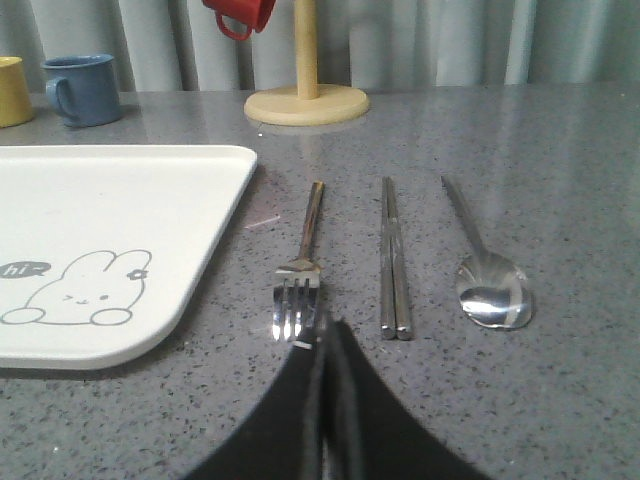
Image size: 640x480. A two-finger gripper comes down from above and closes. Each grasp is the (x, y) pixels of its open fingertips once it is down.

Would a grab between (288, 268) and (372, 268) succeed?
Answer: No

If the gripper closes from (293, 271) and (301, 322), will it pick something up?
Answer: No

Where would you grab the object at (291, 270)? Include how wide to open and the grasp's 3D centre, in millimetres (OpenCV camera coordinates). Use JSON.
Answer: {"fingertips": [[254, 294], [340, 294]], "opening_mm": 45, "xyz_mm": [-10, 34, 256]}

